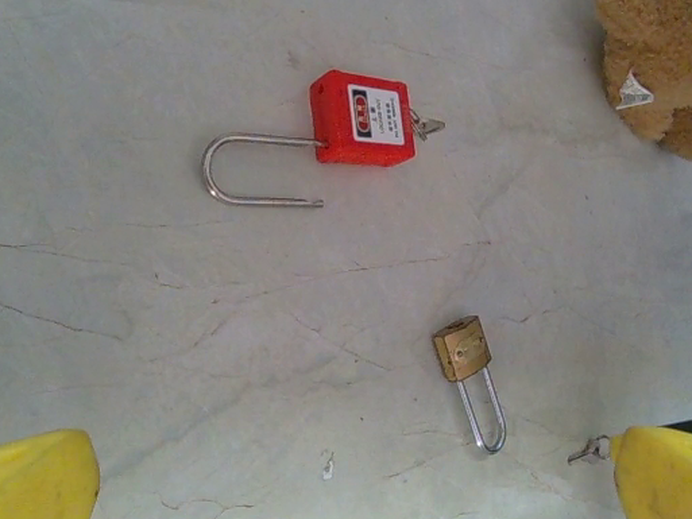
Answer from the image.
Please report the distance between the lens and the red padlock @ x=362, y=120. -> About 0.243 m
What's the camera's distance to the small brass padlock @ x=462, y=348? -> About 0.272 m
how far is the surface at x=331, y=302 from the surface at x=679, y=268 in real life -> About 0.368 m
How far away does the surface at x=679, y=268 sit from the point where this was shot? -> About 0.458 m
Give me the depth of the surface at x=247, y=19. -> About 0.239 m
